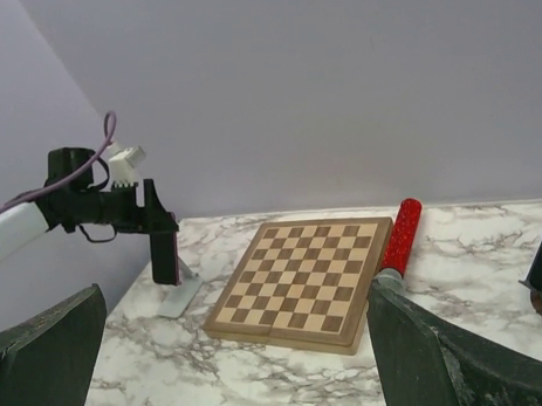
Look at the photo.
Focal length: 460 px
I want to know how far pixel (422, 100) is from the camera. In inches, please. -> 30.3 in.
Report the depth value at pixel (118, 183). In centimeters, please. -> 80.8 cm.
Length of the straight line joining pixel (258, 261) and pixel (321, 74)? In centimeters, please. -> 36.8 cm.
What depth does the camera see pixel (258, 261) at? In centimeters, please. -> 90.8 cm.
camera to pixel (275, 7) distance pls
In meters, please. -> 0.763 m.
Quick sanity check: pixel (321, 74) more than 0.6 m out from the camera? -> Yes.
